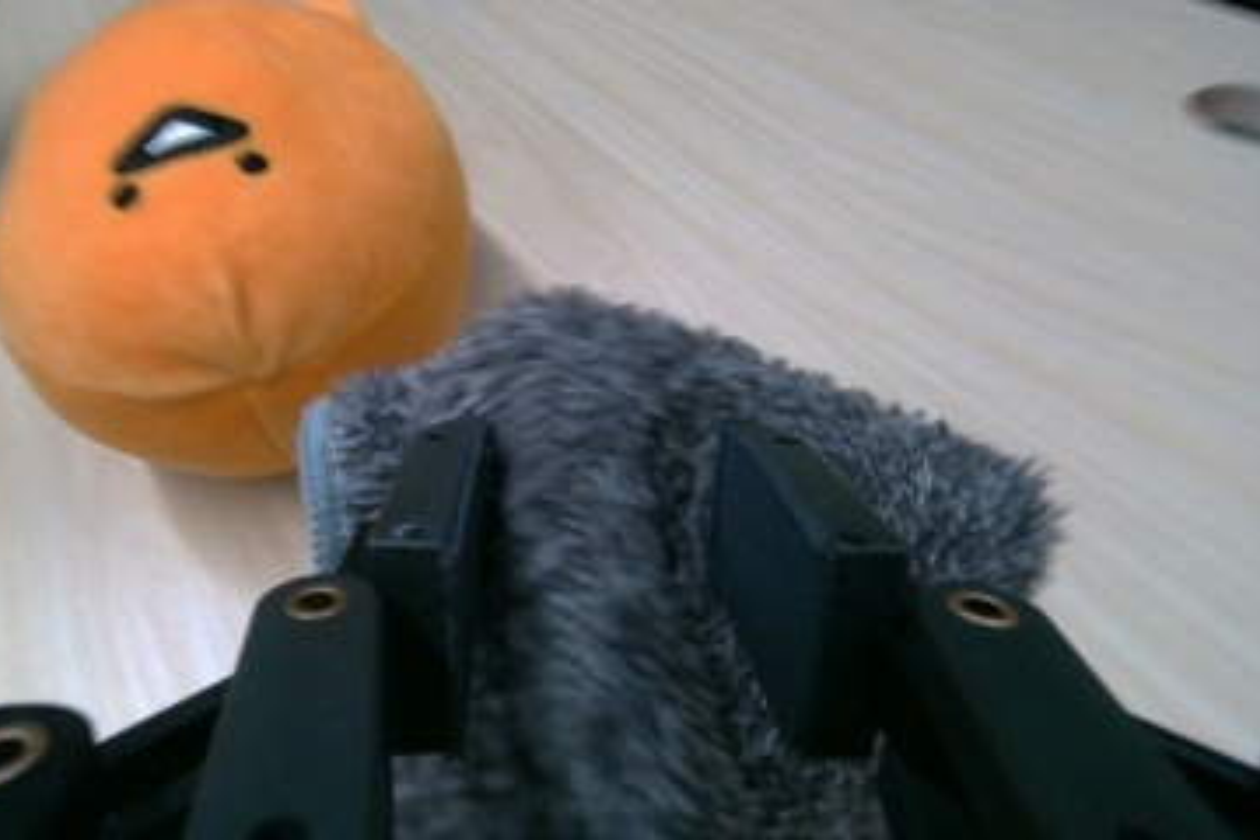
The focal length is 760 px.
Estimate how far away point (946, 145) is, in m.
0.310
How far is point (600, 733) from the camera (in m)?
0.087
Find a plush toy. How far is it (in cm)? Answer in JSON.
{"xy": [225, 236], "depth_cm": 16.4}
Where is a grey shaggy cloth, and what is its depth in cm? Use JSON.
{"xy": [624, 740], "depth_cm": 8.7}
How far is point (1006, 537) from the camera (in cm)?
12.4
